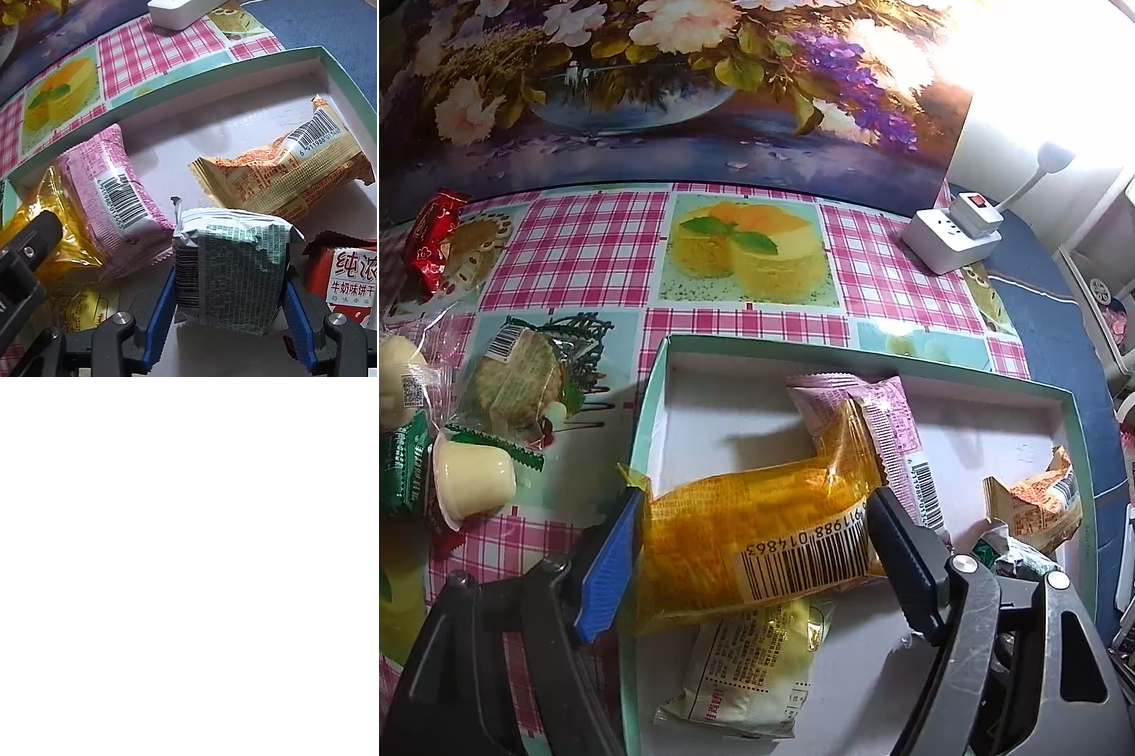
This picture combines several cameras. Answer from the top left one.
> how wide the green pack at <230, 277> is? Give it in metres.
0.049 metres
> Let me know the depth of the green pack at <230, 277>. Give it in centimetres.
10.7 centimetres
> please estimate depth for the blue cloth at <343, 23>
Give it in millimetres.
203 millimetres
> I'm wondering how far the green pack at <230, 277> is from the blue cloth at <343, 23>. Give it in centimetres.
28.4 centimetres
